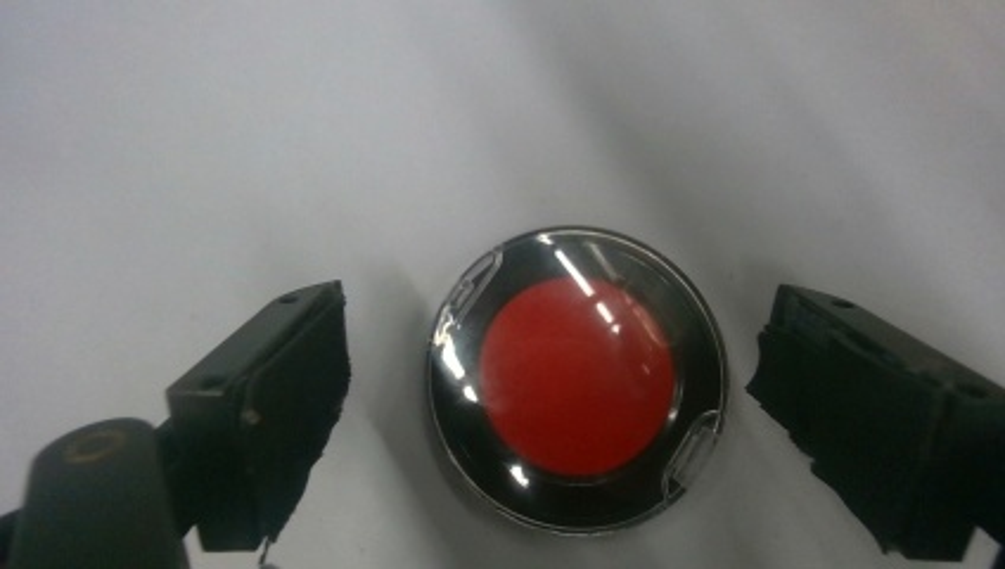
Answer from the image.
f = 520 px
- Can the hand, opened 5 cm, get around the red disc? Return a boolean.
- True
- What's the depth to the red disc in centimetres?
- 10.5 cm
